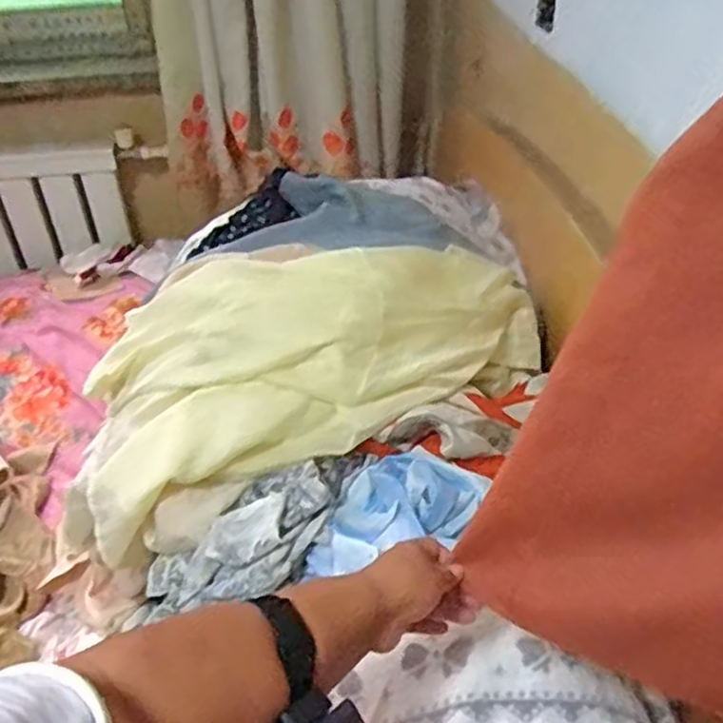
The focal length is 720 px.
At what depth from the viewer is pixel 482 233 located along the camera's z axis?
4.036 ft

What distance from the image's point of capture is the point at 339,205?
42.22 inches

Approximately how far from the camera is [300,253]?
940 mm

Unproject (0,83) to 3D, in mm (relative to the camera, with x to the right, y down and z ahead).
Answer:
(-797, -615, 1581)

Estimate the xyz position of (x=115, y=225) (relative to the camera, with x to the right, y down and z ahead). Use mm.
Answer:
(-607, -335, 1767)

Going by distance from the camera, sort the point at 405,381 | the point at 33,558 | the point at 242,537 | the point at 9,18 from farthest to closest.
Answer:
the point at 9,18 > the point at 33,558 > the point at 405,381 > the point at 242,537

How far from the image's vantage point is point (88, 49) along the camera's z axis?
1601 millimetres

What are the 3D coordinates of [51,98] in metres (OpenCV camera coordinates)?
(-0.693, -0.588, 1.601)

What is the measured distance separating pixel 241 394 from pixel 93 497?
21.6cm

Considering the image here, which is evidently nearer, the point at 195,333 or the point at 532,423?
the point at 532,423

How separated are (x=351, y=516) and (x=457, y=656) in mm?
214

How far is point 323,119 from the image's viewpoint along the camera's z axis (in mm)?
1549

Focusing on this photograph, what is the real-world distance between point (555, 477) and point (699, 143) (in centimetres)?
26.2

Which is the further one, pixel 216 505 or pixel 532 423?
pixel 216 505

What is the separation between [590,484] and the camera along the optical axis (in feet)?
1.775

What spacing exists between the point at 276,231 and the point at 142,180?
80.8 centimetres

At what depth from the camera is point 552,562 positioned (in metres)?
0.581

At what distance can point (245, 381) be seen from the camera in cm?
86.4

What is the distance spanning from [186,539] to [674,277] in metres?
0.612

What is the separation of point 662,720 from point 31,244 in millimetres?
1695

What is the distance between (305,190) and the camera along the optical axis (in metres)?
1.096

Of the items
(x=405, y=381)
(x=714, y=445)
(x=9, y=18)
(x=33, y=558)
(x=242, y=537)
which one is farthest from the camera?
(x=9, y=18)

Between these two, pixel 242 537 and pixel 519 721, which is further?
pixel 242 537
